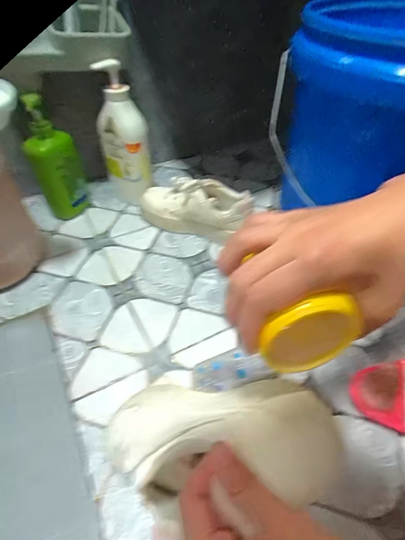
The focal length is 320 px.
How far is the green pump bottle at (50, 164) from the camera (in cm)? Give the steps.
Endpoints: (23, 93), (78, 215)
Real span: about 26.9 cm
Span in pixels = sqrt((78 - 23)^2 + (215 - 93)^2) = 134 px
Depth = focal length * real span / span in pixels = 320 * 26.9 / 134 = 64.2 cm
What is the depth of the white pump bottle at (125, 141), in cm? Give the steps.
Endpoints: (101, 60), (137, 204)
Real span: about 30.9 cm
Span in pixels = sqrt((137 - 101)^2 + (204 - 60)^2) = 148 px
Depth = focal length * real span / span in pixels = 320 * 30.9 / 148 = 66.8 cm
